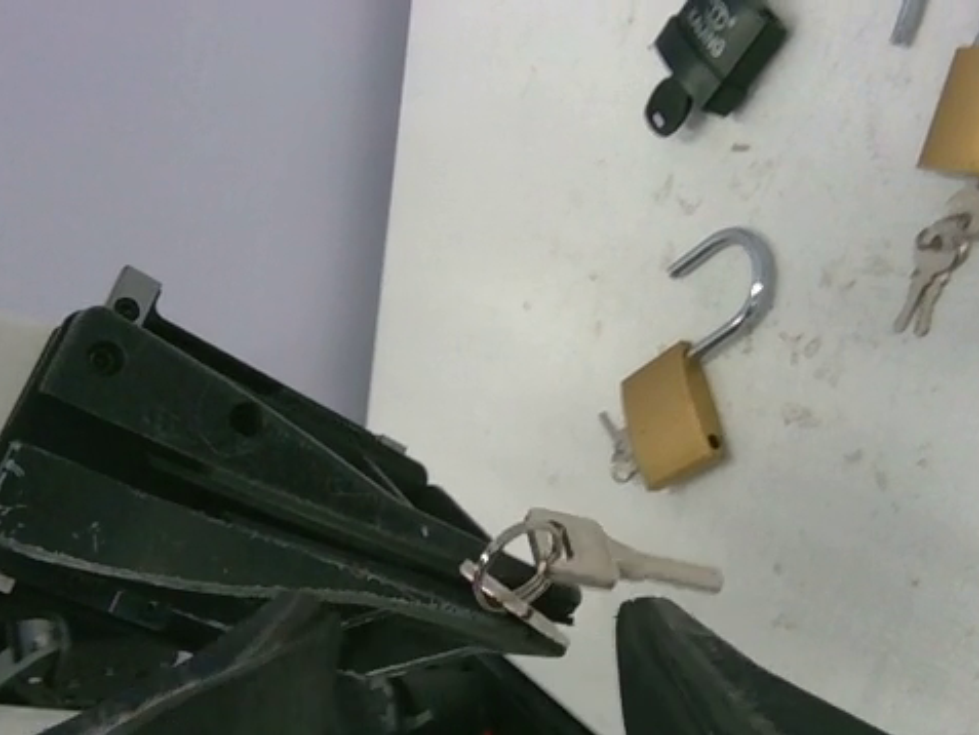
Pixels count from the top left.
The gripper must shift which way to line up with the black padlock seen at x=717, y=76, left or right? Confirmed: right.
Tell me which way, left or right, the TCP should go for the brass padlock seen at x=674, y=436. It's right for the brass padlock seen at x=674, y=436.
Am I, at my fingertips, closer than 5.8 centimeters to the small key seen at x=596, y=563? yes
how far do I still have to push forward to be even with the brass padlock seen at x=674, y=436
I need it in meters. 0.242 meters.
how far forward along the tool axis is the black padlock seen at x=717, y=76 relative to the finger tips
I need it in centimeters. 34.3 centimeters more.
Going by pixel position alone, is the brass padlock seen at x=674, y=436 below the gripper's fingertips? No.
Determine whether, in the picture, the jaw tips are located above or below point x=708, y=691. In the picture, the jaw tips are above point x=708, y=691.
